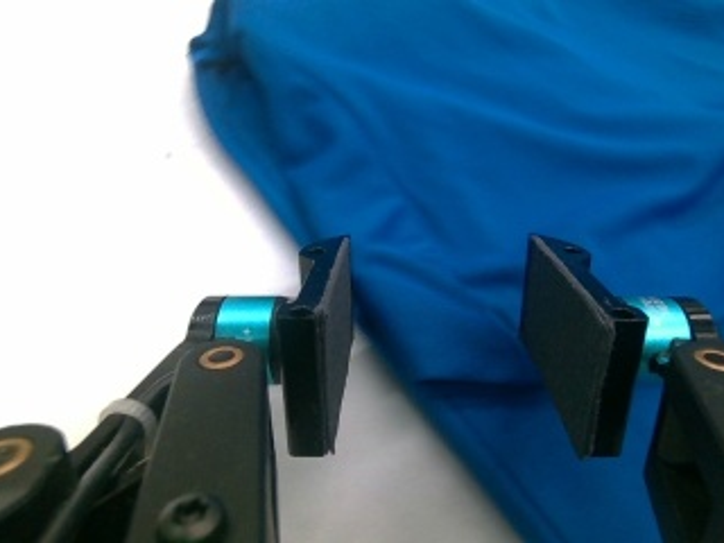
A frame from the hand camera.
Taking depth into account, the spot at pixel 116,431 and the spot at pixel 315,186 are 75 millimeters apart.
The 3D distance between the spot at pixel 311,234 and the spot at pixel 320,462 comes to 50 millimeters.
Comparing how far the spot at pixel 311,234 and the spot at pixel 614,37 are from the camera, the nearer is the spot at pixel 311,234.
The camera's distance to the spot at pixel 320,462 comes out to 105 millimeters.
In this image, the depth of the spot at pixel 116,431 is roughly 66 millimeters.
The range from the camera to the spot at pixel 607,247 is 124 millimeters.
